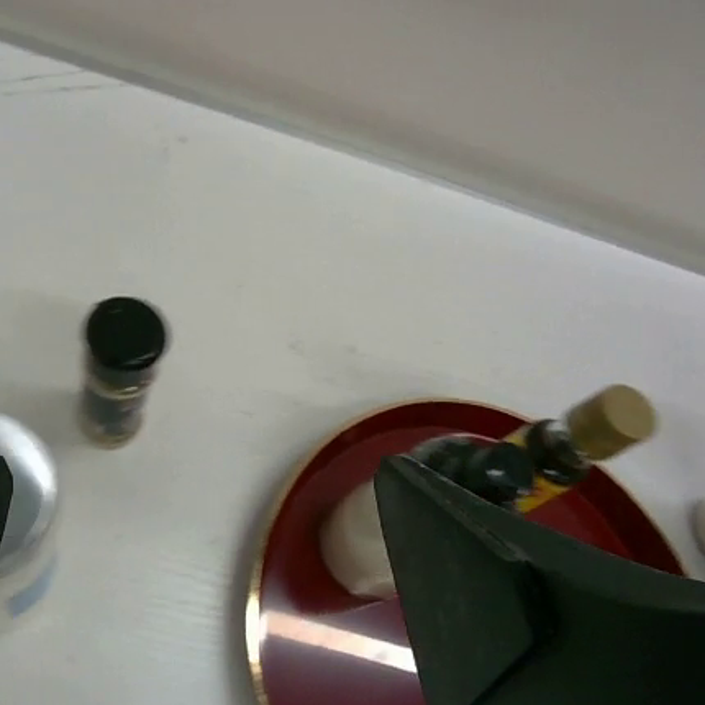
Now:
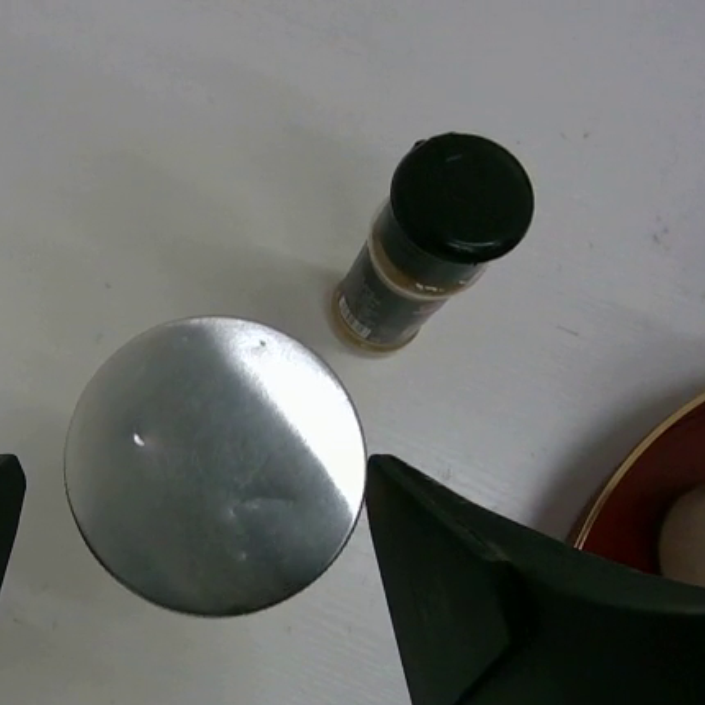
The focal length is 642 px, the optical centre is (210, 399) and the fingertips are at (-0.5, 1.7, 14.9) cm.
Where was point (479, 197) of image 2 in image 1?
[136, 333]
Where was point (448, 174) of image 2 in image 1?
[114, 320]
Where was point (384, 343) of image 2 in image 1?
[118, 436]
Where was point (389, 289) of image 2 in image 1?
[101, 396]
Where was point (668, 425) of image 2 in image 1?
[312, 458]
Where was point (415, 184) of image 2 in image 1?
[97, 330]
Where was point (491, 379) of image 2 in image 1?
[199, 452]
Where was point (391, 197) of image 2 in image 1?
[87, 339]
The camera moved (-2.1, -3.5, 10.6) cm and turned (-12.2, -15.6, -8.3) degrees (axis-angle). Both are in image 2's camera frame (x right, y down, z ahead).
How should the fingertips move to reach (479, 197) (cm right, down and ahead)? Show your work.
Match in image 1: (136, 333)
Lens distortion: small
Corrected for the turn = (136, 333) rotated by (12.2, 15.6, 8.3) degrees = (334, 190)
Shift in x = 334 − 479 = -145 px
Pixels from centre = 334 − 210 = 124 px
Depth = (focal length × move right − pixels from centre × move ahead) ÷ shift = (642 × (-2.1) − 124 × 10.6) ÷ (-145) = (-1348.2 − 1314.4) ÷ (-145) = -2662.6 ÷ (-145) = 18.4 cm
Right of the camera = (x − centre x) × depth ÷ focal length = (479 − 210) × 18.4 ÷ 642 = 7.7 cm
Down from the camera = (y − centre y) × depth ÷ focal length = (197 − 399) × 18.4 ÷ 642 = -5.8 cm
Offset = (right, down, depth) − fingertips = (7.7, -5.8, 18.4) − (-0.5, 1.7, 14.9) = (8.2, -7.5, 3.5) cm
Between the fingers? no
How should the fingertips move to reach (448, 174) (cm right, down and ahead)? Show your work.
Match in image 1: (114, 320)
Lens distortion: small
Corrected for the turn = (114, 320) rotated by (12.2, 15.6, 8.3) degrees = (313, 174)
Shift in x = 313 − 448 = -135 px
Pixels from centre = 313 − 210 = 103 px
Depth = (focal length × move right − pixels from centre × move ahead) ÷ shift = (642 × (-2.1) − 103 × 10.6) ÷ (-135) = (-1348.2 − 1091.8) ÷ (-135) = -2440 ÷ (-135) = 18.1 cm
Right of the camera = (x − centre x) × depth ÷ focal length = (448 − 210) × 18.1 ÷ 642 = 6.7 cm
Down from the camera = (y − centre y) × depth ÷ focal length = (174 − 399) × 18.1 ÷ 642 = -6.3 cm
Offset = (right, down, depth) − fingertips = (6.7, -6.3, 18.1) − (-0.5, 1.7, 14.9) = (7.2, -8.0, 3.2) cm
Between the fingers? no
